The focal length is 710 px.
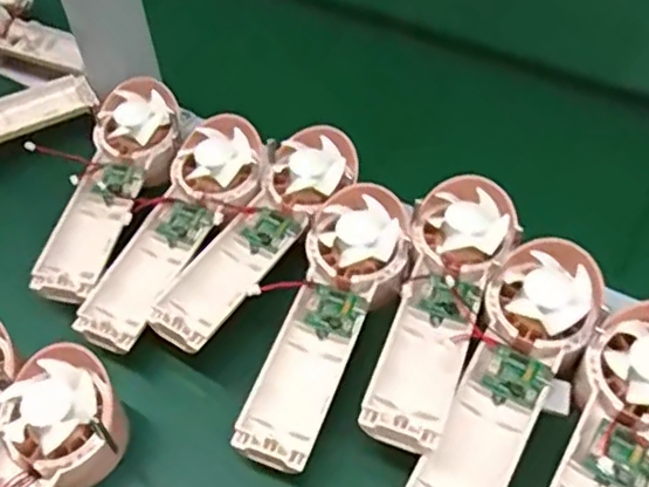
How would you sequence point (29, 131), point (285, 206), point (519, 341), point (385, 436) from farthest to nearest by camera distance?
point (29, 131) → point (285, 206) → point (519, 341) → point (385, 436)

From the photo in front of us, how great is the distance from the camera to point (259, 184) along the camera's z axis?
47.6cm

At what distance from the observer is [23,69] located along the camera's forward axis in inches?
25.39

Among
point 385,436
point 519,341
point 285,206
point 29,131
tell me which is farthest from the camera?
point 29,131

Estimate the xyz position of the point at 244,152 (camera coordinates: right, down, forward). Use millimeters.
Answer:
(-54, -61, 479)

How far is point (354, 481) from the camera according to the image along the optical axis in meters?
0.391

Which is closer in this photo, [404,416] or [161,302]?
[404,416]

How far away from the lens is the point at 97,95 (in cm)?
55.9

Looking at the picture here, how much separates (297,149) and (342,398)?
170 mm

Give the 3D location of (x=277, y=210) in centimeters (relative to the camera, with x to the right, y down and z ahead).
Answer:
(-3.1, -2.2, 46.7)

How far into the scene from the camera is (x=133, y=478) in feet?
1.330

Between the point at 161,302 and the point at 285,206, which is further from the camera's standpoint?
the point at 285,206

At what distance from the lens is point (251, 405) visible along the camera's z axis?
0.380m

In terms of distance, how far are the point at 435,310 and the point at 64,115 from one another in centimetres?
32.2

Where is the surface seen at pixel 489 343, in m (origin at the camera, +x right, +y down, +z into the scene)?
(0.091, 0.055, 0.395)

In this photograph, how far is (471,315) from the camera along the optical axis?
1.313 feet

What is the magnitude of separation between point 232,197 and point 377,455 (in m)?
0.189

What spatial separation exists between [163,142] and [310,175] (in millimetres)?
118

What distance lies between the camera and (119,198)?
0.480 meters

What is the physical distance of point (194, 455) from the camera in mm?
409

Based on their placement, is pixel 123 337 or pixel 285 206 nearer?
pixel 123 337

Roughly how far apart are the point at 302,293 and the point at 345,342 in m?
0.038

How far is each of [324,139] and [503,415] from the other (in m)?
0.208
